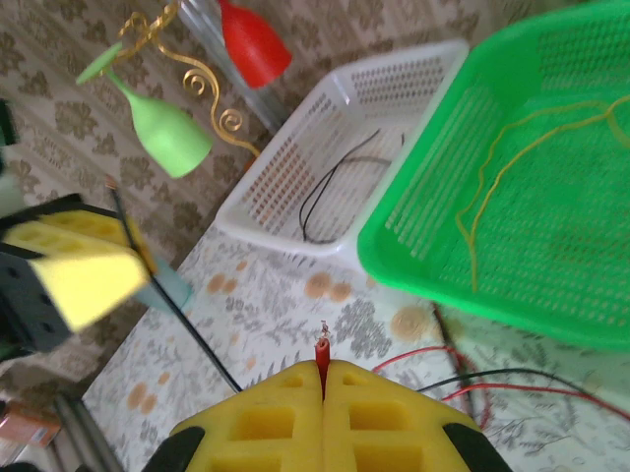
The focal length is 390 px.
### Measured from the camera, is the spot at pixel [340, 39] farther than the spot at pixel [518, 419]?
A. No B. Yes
B

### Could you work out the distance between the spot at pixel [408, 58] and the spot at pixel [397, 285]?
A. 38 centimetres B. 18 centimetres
A

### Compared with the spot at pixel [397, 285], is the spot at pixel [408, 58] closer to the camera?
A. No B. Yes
A

